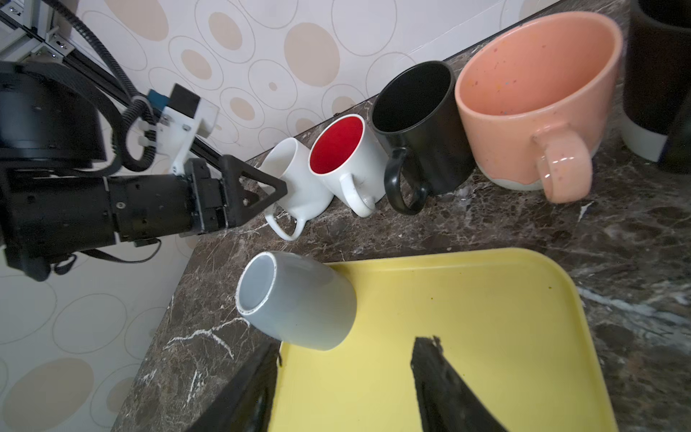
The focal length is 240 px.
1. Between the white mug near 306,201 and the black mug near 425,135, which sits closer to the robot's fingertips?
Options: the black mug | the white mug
the black mug
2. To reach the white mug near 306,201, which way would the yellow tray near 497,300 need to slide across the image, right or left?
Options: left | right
left
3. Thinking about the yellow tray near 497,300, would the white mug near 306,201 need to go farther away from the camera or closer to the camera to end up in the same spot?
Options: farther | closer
closer
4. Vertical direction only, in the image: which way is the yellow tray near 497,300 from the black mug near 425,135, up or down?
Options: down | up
down
